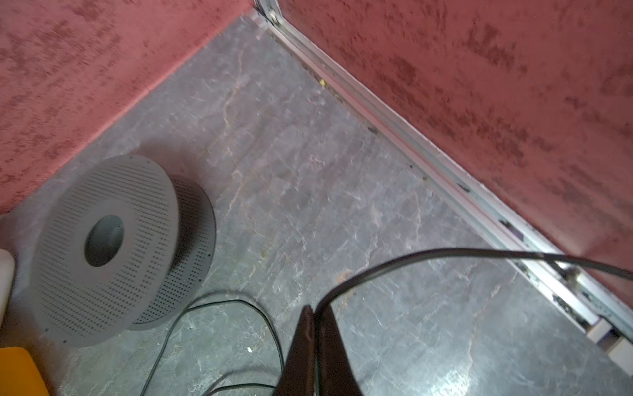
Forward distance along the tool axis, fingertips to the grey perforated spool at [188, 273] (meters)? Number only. 0.155
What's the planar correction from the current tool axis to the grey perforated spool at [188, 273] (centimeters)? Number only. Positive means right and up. (-16.0, -13.1)
